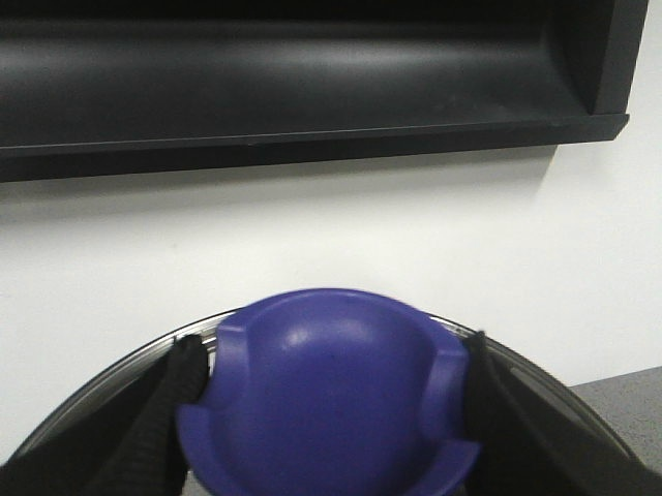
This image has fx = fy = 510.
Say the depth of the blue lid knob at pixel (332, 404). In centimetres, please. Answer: 11.2 centimetres
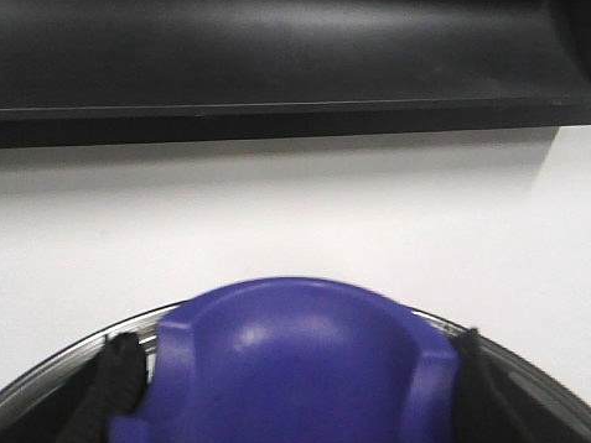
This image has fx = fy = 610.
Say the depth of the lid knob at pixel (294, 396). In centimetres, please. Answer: 11.4 centimetres
